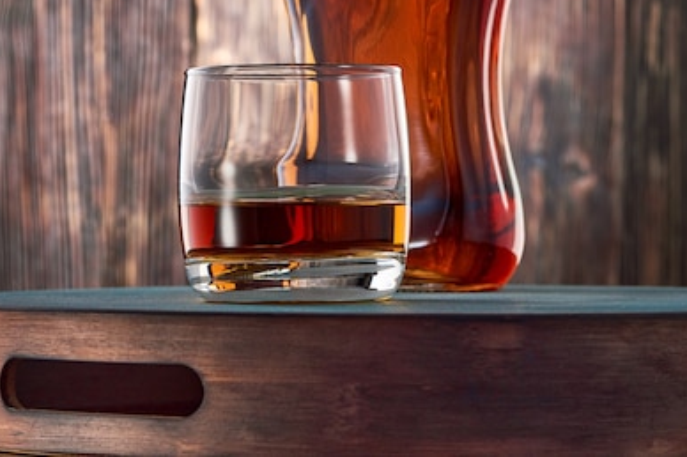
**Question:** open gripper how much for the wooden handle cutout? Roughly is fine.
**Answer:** around 2 centimetres

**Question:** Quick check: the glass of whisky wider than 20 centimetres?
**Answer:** no

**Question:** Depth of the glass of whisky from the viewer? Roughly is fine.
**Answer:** around 110 centimetres

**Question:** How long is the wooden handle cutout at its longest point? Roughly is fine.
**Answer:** around 8 centimetres

